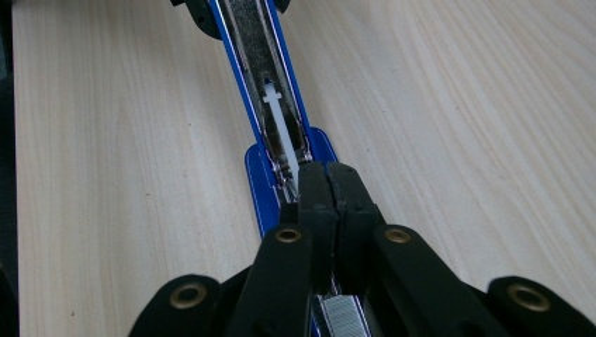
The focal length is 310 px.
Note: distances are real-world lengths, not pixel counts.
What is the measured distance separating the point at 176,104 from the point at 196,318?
16.5 cm

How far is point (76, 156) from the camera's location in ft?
0.60

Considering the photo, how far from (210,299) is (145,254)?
0.426 ft

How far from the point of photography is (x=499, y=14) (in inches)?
7.97

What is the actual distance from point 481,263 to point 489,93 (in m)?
0.10

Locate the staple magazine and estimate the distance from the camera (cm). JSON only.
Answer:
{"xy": [263, 63], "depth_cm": 11.5}

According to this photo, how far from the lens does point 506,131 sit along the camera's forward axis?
0.581 ft

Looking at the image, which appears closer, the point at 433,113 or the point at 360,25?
the point at 433,113

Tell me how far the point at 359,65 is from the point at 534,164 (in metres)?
0.12

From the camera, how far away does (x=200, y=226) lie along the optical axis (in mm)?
168

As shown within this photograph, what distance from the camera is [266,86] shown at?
0.388 feet

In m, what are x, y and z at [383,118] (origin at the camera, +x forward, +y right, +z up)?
(0.183, 0.051, 0.030)

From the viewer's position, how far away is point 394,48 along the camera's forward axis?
19.7 cm

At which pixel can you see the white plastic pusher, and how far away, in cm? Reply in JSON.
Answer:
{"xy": [281, 129], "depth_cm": 12.5}

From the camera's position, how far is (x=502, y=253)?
0.16 m

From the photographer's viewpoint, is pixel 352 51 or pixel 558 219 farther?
pixel 352 51

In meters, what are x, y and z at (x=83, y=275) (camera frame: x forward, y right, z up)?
(0.163, -0.115, -0.058)

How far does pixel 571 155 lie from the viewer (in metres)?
0.17

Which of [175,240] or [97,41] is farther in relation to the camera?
[97,41]
